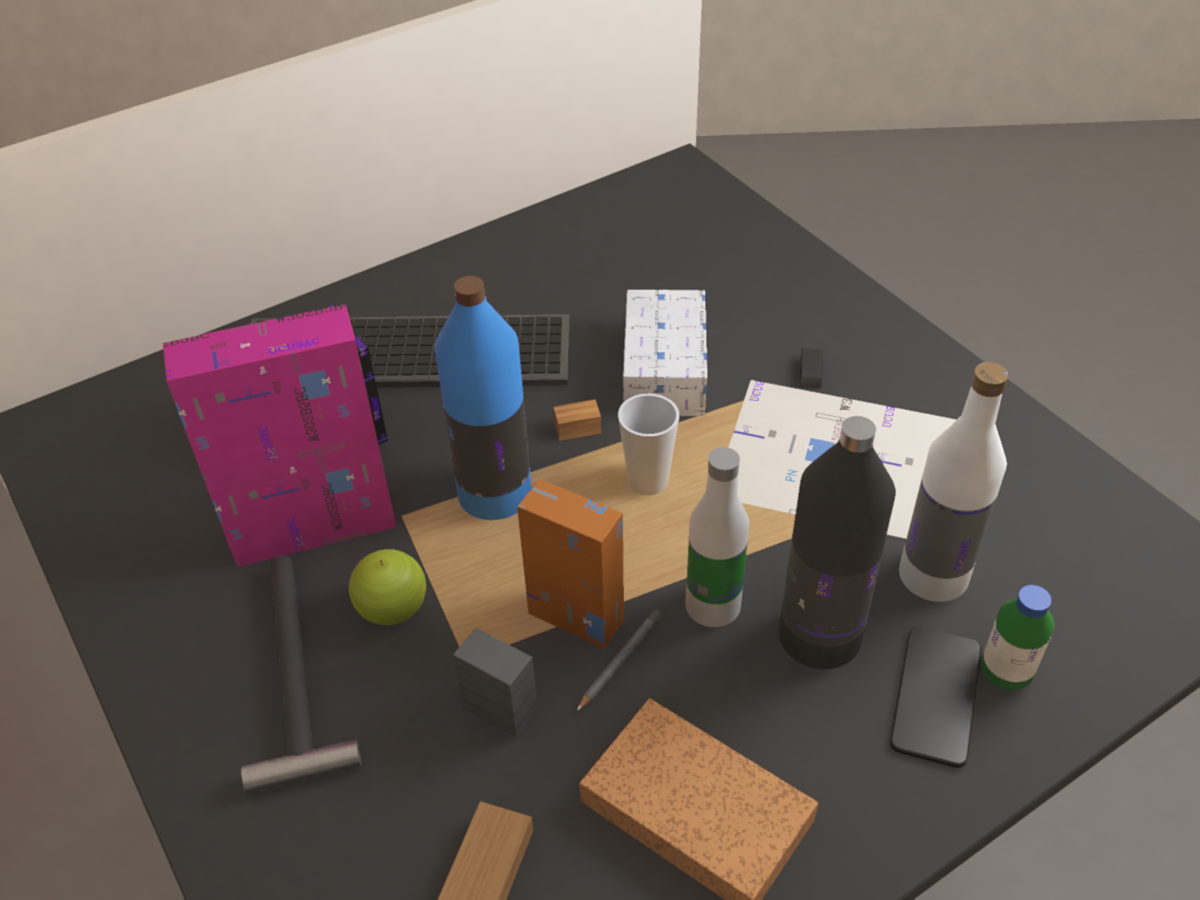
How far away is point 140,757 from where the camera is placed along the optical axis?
3.937 feet

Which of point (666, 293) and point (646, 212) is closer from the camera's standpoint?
point (666, 293)

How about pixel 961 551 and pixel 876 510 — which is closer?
pixel 876 510

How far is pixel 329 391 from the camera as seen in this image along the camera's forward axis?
1.231m

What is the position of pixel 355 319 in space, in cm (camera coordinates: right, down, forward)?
(-33.2, -17.7, 163.9)

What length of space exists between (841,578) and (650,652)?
237 mm

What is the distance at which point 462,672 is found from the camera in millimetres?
1178

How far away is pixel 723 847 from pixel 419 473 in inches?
23.57

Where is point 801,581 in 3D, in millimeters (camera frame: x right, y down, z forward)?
(196, 128, 1177)

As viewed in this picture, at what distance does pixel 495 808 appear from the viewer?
3.691 ft

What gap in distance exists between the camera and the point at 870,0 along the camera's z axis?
3.404 metres

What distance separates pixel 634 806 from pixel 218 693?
0.455m

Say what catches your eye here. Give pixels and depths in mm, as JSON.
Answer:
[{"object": "box", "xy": [282, 432], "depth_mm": 1249}, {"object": "bottle", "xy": [483, 405], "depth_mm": 1273}]

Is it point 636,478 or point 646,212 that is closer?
point 636,478

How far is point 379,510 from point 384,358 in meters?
0.283

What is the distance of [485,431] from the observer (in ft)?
4.268

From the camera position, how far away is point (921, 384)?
5.088 ft

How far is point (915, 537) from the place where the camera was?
50.12 inches
